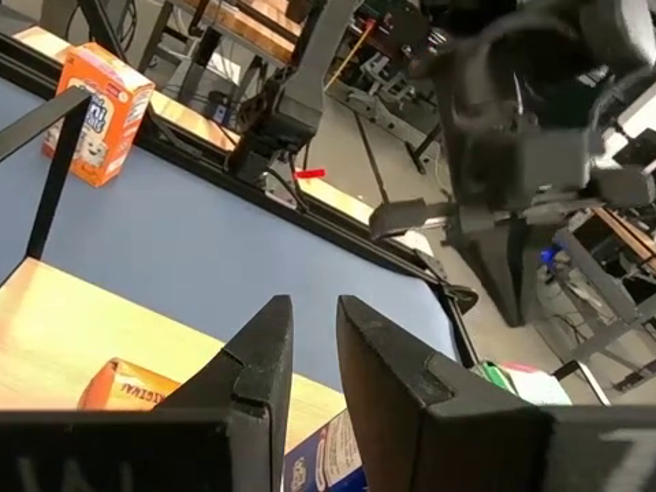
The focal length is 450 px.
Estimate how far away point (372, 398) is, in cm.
7.9
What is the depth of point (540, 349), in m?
2.981
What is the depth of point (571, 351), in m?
3.088
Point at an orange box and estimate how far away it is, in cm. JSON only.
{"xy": [97, 73], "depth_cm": 41.9}
